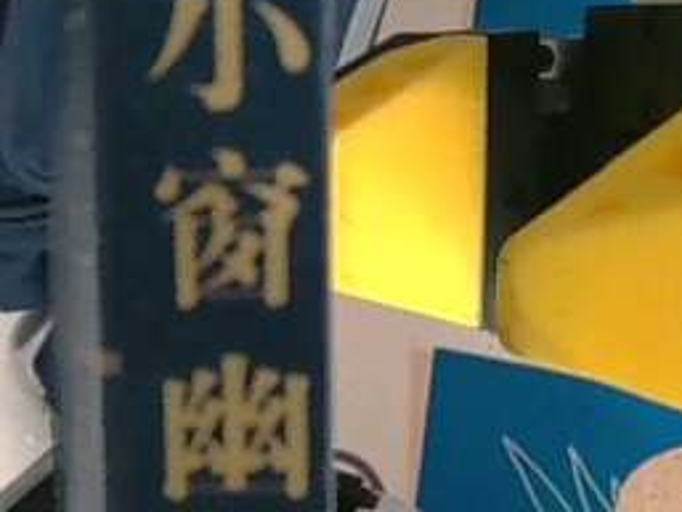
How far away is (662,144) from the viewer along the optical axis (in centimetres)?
14.3

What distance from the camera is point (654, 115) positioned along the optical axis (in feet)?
0.65

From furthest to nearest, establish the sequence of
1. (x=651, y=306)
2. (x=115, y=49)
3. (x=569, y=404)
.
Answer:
(x=569, y=404) → (x=651, y=306) → (x=115, y=49)

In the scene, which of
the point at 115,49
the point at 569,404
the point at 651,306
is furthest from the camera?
the point at 569,404

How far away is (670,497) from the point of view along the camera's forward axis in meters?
0.77

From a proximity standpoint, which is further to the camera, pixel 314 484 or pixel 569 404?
pixel 569 404

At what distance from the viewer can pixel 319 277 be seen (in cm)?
4.8

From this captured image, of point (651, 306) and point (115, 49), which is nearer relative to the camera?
point (115, 49)

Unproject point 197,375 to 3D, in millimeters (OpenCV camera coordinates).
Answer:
(-7, 5, 48)

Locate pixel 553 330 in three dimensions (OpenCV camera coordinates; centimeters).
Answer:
(2.5, 0.9, 13.0)

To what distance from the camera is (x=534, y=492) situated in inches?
31.63

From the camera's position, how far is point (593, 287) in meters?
0.13

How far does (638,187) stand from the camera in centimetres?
13.3

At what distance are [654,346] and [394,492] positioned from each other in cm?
73.5

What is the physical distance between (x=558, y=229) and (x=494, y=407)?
685 millimetres

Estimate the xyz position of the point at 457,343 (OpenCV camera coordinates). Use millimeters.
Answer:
(85, 65, 797)

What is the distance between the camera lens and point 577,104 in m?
0.21

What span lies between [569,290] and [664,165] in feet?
0.07

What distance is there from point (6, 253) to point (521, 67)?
0.21 metres

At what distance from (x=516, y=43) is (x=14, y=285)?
0.24 meters

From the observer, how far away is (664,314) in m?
0.13

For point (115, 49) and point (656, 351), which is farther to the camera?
point (656, 351)

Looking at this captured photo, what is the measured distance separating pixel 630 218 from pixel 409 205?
70mm
